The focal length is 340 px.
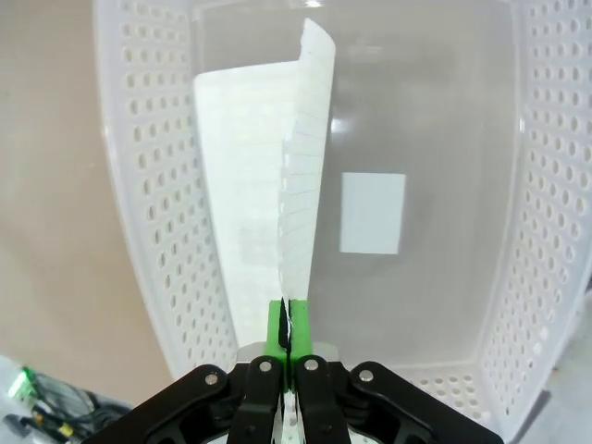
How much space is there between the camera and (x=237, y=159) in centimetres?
19.0

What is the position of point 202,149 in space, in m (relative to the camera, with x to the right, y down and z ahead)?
(-0.055, -0.048, 0.189)

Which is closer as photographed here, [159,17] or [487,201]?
[159,17]

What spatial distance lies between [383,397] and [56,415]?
93.2cm

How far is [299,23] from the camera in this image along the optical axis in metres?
0.156

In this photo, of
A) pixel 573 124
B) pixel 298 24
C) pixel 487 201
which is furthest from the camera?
pixel 487 201

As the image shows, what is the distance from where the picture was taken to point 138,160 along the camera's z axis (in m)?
0.131

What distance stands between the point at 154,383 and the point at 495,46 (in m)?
0.386

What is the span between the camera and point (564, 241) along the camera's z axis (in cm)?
12.6

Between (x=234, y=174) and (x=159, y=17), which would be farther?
(x=234, y=174)

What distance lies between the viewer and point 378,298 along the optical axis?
21.4 centimetres

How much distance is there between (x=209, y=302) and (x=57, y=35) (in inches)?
8.85

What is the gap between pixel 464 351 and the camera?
225 millimetres

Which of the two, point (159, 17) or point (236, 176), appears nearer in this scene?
point (159, 17)

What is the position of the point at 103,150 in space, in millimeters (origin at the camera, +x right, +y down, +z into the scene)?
(-132, -55, 201)

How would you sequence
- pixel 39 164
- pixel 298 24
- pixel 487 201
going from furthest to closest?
pixel 39 164 > pixel 487 201 > pixel 298 24

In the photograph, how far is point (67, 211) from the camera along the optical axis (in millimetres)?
226

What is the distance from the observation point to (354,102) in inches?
6.63

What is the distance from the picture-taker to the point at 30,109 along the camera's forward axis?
7.71 inches

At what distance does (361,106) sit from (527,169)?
10.3 cm

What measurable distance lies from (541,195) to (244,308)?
202 mm

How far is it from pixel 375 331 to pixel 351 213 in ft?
0.297

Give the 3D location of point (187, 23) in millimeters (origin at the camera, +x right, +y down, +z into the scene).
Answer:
(-61, -116, 157)
